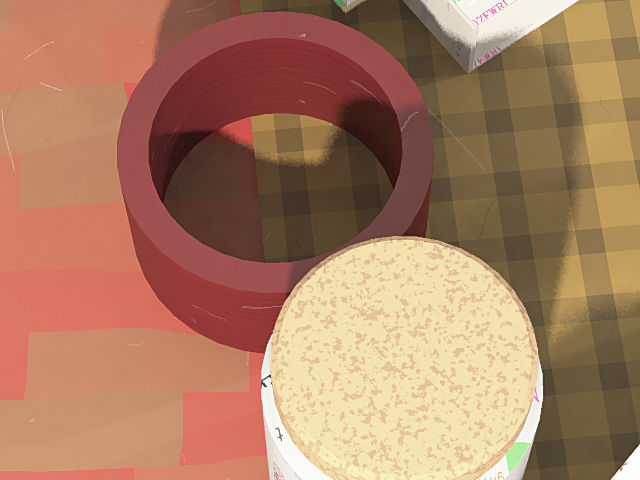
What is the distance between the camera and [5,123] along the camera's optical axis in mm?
635

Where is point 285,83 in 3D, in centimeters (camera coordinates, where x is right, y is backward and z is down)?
(-1.1, -61.5, -5.0)

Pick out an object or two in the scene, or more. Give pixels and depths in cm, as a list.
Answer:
- jar [401, 369]: 48.3 cm

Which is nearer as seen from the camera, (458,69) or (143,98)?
(143,98)

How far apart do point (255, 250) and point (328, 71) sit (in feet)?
0.204

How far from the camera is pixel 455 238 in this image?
0.614 meters

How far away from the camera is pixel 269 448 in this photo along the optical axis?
518mm

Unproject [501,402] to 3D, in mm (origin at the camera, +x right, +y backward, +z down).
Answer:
(45, -480, 41)

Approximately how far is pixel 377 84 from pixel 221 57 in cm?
4.9

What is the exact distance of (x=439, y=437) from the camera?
0.476 meters

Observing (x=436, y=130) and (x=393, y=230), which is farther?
(x=436, y=130)

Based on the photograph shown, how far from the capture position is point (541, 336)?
0.599 metres

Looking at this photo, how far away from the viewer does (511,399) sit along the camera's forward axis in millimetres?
480

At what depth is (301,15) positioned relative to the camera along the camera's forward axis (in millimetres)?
593

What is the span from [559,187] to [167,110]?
0.130 metres

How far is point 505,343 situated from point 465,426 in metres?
0.025

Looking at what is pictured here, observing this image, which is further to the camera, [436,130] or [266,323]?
[436,130]

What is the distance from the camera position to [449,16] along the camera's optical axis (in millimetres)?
624
